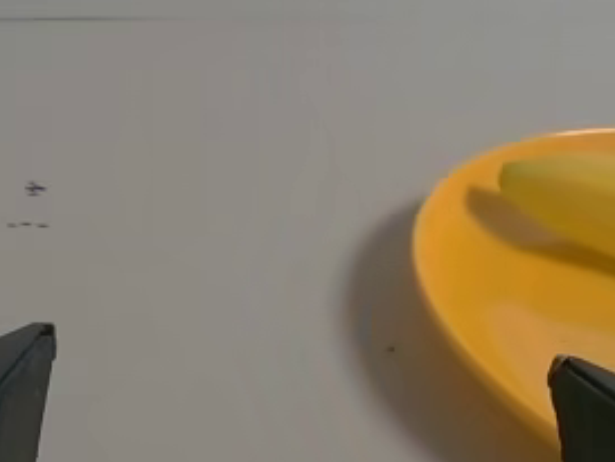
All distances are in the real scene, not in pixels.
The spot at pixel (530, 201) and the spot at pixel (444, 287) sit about 5.2 centimetres from each other.
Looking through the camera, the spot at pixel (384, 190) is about 32.6 centimetres away.
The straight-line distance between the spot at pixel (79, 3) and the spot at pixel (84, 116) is 13.5 centimetres.
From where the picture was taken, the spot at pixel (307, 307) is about 26.9 centimetres away.
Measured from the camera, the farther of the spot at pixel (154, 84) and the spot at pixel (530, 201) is the spot at pixel (154, 84).
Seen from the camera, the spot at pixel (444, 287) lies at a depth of 26.1 centimetres.
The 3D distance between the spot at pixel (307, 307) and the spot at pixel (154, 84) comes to 17.2 centimetres.
